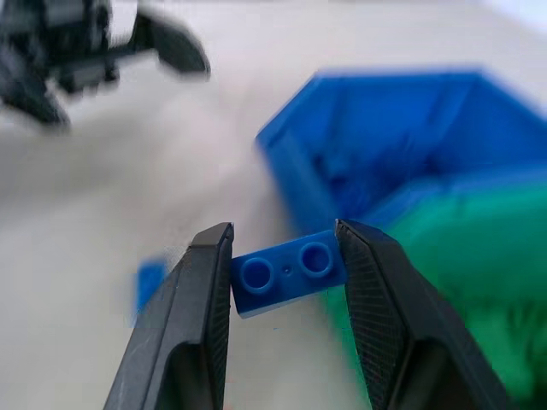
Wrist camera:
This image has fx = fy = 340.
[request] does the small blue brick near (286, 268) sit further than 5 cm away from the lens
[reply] Yes.
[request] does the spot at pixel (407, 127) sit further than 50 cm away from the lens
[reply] No.
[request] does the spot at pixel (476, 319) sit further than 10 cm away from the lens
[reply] Yes.
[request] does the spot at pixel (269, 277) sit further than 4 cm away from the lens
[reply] Yes.
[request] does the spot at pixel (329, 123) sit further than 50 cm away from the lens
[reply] No.
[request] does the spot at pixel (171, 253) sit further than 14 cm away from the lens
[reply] Yes.
